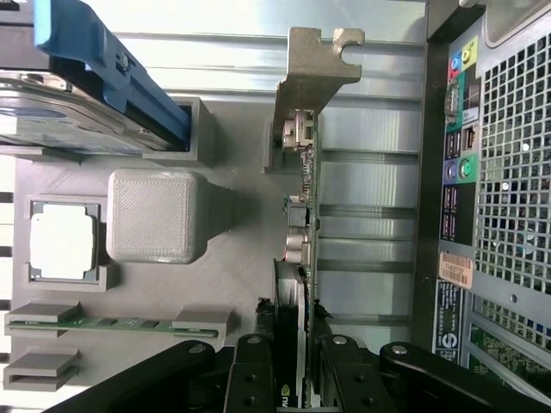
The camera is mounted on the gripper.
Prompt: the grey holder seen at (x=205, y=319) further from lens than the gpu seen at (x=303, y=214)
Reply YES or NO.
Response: YES.

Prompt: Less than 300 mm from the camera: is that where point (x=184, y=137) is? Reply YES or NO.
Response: YES.

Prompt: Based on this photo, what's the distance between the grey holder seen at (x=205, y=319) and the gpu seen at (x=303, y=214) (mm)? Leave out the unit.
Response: 125

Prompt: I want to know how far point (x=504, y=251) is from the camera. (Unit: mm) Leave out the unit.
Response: 166

